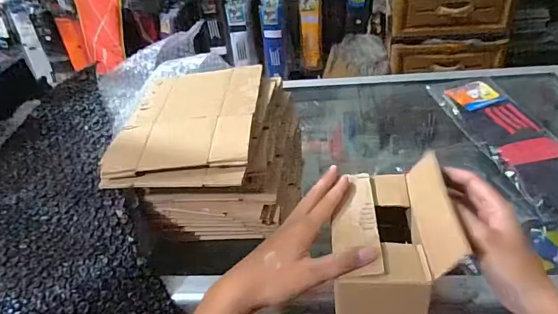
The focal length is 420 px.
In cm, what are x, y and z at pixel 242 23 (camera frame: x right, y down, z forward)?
(-16.4, -61.1, 190.5)

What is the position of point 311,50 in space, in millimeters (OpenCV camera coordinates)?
(154, -500, 1962)

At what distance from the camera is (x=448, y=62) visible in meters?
1.617

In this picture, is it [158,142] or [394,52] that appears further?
[394,52]

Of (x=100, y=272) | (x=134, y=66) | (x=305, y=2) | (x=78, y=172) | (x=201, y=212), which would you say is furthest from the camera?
(x=305, y=2)

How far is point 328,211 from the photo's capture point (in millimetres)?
400

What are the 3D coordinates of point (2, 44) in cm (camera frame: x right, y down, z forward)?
(-137.5, -56.1, 208.9)

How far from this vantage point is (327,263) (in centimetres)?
34.8

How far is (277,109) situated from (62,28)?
1930 millimetres

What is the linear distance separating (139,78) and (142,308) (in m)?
0.345

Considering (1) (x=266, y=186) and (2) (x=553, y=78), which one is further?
(2) (x=553, y=78)

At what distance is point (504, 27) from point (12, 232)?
1.625m

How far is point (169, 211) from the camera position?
1.594ft

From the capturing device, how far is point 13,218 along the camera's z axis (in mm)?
496

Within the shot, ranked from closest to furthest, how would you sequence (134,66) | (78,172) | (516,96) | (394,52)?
(78,172) → (134,66) → (516,96) → (394,52)

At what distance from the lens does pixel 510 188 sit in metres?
0.498

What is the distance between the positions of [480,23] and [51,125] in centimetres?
145.6

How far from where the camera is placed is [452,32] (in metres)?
1.548

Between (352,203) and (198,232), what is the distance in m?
0.193

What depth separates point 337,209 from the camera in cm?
40.5

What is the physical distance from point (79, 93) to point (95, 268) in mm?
298

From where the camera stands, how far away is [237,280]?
1.154 ft

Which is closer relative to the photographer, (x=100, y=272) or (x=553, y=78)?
(x=100, y=272)
